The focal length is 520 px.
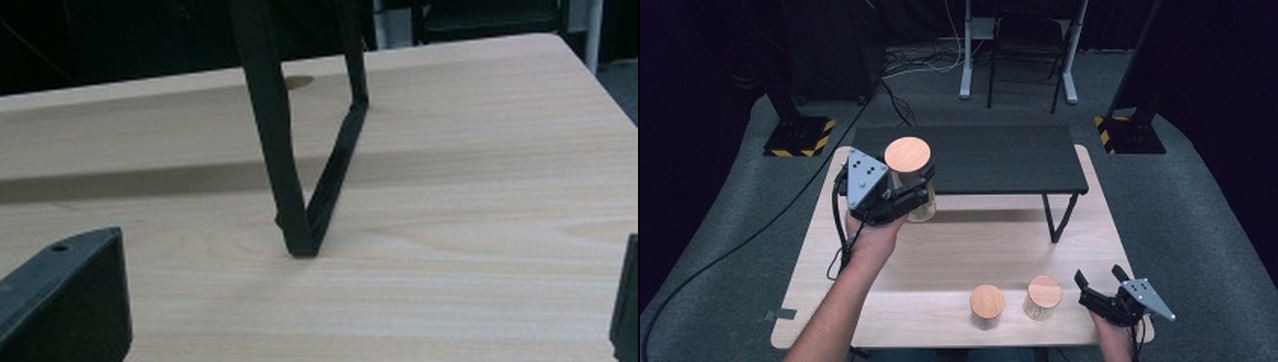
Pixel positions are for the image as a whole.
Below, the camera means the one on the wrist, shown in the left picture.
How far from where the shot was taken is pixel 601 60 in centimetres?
208.2

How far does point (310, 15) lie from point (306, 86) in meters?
1.929

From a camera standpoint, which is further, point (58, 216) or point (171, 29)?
point (171, 29)

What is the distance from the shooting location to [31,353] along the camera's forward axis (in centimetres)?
6.2

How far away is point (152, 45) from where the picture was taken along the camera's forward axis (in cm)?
176.8

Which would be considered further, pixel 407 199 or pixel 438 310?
pixel 407 199

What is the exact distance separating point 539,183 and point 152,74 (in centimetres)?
175.3

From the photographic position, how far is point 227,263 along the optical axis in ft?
0.785

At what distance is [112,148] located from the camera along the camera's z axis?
41.4cm

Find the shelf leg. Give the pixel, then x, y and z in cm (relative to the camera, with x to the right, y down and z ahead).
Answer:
[282,169], at (-1.5, -0.4, 20.8)

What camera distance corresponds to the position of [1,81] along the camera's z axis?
1.605m

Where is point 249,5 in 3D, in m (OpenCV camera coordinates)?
(-0.024, -0.060, 0.180)

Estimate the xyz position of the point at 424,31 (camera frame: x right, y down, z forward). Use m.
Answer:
(0.322, -0.452, 1.595)

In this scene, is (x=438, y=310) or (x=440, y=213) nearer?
(x=438, y=310)

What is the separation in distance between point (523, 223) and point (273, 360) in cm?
12.7

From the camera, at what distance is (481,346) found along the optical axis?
170 millimetres

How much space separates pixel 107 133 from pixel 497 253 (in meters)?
0.359

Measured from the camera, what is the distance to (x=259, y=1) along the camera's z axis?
7.02 inches
